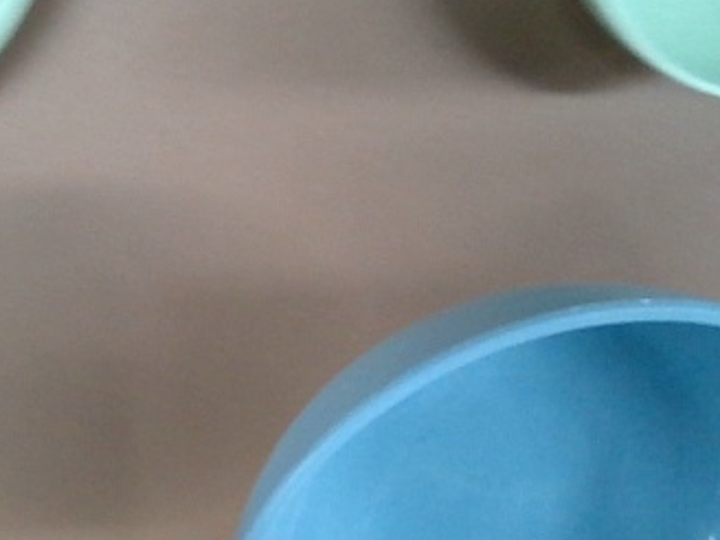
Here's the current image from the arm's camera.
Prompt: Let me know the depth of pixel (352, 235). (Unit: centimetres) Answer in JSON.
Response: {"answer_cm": 30.9}

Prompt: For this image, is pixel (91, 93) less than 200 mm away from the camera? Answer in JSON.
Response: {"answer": false}

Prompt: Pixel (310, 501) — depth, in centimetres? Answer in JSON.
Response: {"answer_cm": 18.2}

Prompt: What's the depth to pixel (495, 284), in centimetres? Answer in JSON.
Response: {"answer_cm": 32.5}

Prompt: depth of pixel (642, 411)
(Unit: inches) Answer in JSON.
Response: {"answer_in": 7.4}

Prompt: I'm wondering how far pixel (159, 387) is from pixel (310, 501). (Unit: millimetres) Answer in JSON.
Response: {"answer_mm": 147}

